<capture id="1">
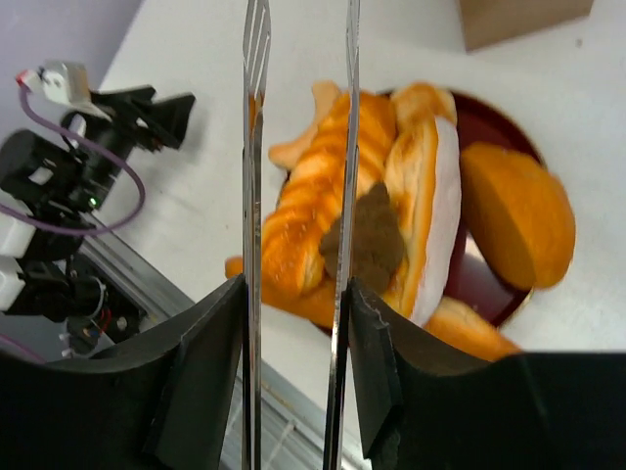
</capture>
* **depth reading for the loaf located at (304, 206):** 0.379 m
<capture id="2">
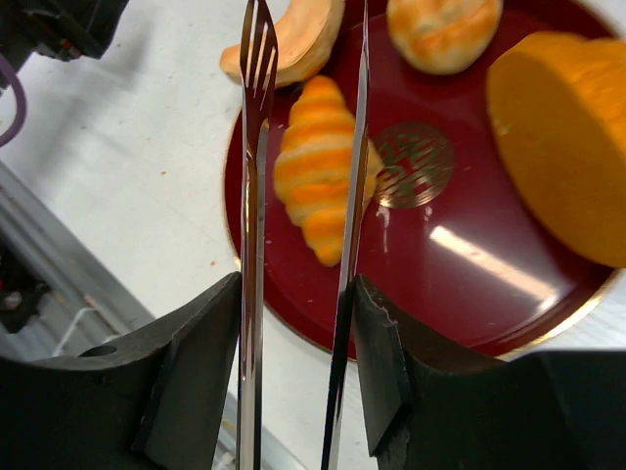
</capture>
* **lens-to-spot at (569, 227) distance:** 0.213 m
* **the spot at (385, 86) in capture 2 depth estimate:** 0.314 m
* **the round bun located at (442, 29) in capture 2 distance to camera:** 0.259 m
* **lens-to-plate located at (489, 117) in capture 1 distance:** 0.403 m
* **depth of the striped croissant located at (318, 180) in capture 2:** 0.270 m
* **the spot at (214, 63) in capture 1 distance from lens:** 0.607 m
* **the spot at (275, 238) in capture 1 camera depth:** 0.374 m
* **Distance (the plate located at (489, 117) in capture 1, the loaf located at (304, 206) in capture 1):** 0.219 m
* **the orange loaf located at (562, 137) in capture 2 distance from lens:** 0.200 m
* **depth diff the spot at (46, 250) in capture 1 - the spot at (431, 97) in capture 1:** 0.087 m
